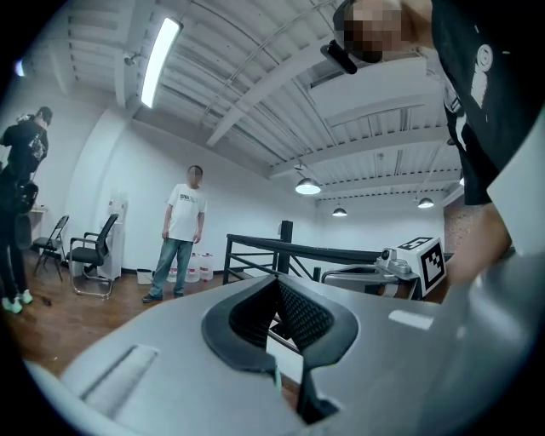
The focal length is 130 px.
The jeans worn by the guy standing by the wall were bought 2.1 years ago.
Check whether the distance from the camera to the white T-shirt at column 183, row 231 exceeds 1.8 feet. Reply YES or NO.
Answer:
YES
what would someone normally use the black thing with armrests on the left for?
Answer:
It's normally used for sitting on.
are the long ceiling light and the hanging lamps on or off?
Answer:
Switched on
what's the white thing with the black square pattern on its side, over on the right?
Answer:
It's a white block with a fiducial-style marker on it.
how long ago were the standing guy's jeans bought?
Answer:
They were bought 2.1 years ago.
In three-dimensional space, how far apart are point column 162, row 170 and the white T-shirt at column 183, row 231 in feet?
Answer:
4.1 feet
